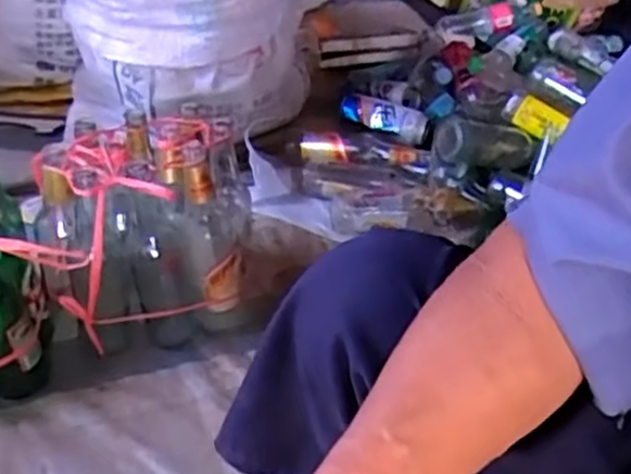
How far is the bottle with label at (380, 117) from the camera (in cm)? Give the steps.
Opposite edges: (343, 100), (427, 133)
Actual span ≈ 16.8 cm
Apparent span = √((427 − 343)² + (133 − 100)²) = 90 px
Focal length ≈ 750 px
Distance from the camera = focal length × actual span ÷ apparent span = 750 × 16.8 ÷ 90 = 140.0 cm
